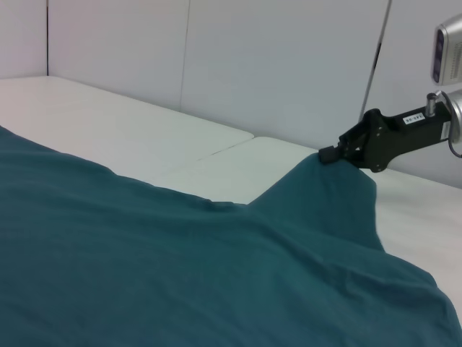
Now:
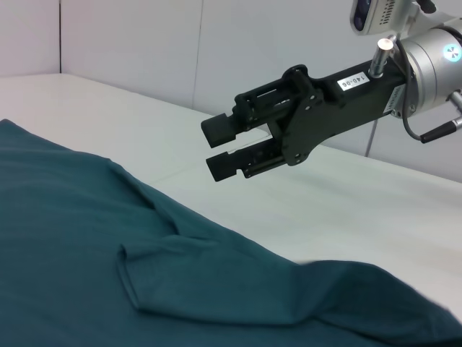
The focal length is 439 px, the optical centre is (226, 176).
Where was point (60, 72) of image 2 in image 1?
[47, 75]
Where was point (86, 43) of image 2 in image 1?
[74, 45]
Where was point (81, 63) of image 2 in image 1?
[70, 66]
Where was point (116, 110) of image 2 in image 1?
[104, 113]
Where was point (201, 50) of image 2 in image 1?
[189, 54]
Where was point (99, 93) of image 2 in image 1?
[87, 96]
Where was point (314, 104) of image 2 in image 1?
moved
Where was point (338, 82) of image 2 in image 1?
moved
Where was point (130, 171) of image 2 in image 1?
[116, 173]
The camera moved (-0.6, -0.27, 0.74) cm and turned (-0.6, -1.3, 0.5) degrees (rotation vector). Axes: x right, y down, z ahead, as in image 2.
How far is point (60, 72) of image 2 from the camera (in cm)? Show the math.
Match in image 1: (47, 75)
Lens distortion: small
With the camera's turn undone = (47, 75) rotated by (0.6, 1.3, -0.5) degrees = (57, 73)
Shift in x = 57 − 60 = -3 px, too small to triangulate
Estimated depth ≈ 112.2 cm
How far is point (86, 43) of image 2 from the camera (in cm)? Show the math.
Match in image 1: (74, 45)
Lens distortion: small
With the camera's turn undone = (74, 45) rotated by (0.6, 1.3, -0.5) degrees = (83, 42)
Shift in x = 83 − 86 = -3 px, too small to triangulate
Estimated depth ≈ 106.9 cm
